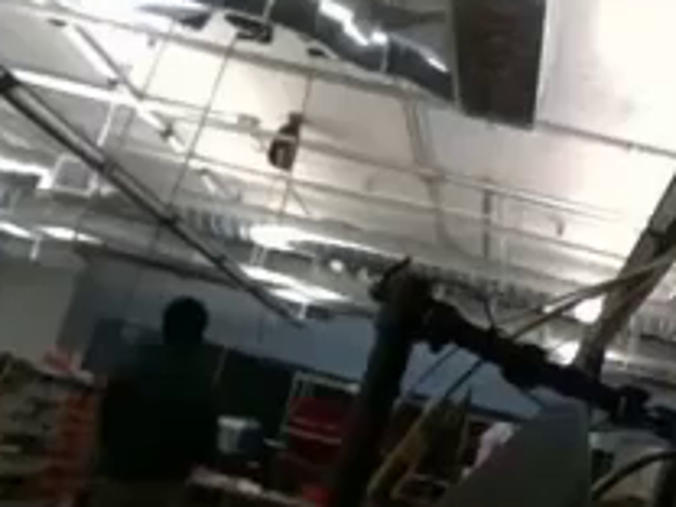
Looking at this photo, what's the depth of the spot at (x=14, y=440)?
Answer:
16 feet.
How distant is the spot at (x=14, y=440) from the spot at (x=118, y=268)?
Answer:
3 feet.
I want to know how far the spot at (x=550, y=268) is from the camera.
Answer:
16 feet.
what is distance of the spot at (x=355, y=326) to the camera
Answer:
16 feet.
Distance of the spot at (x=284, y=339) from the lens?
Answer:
16 feet.
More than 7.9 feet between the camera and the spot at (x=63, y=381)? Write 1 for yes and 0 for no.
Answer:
1
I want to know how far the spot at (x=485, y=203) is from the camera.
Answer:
15 feet.
